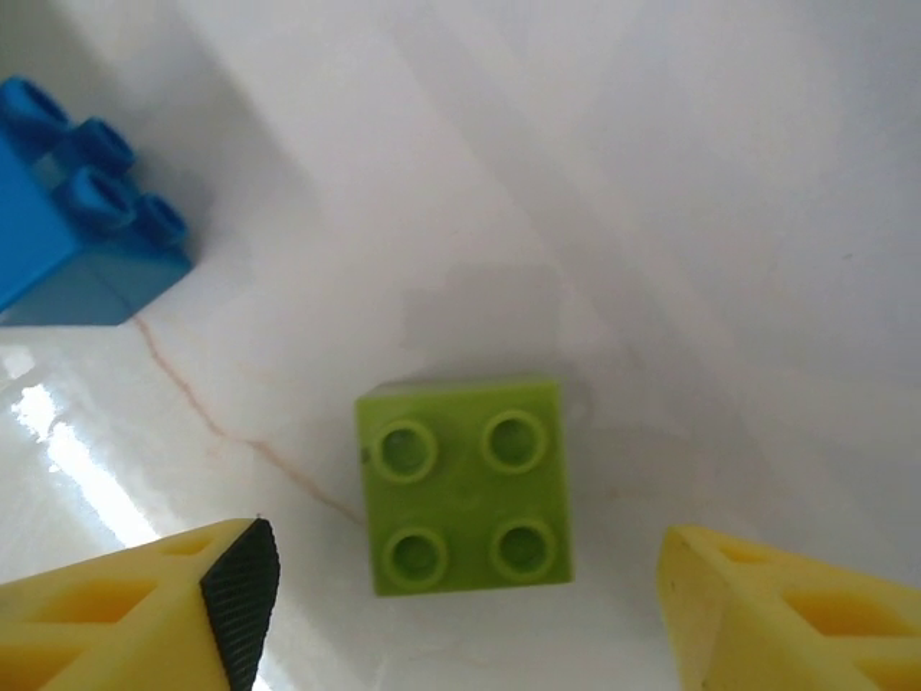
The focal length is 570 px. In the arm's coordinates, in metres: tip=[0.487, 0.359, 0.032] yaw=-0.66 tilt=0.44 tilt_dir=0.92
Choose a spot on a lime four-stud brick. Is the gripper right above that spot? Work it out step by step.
Lime four-stud brick: pixel (464, 482)
Spot straight below the gripper: (465, 547)
Offset right in the picture ≈ -0.001 m
Offset up in the picture ≈ 0.012 m
Picture right, in the arm's axes = (cos(yaw), sin(yaw)) = (cos(-0.66), sin(-0.66)) = (0.790, -0.613)
Picture up, in the arm's axes = (-sin(yaw), cos(yaw)) = (0.613, 0.790)
Move = offset right × picture right + offset up × picture up = -0.001 × (0.790, -0.613) + 0.012 × (0.613, 0.790) = (0.007, 0.010) m
Target = tip + move = (0.487, 0.359) + (0.007, 0.010) = (0.494, 0.369) m
Distance to move = √(0.007² + 0.010²) = 0.012 m
Lined up (within 0.02 m)? 0.012 < 0.02, so yes
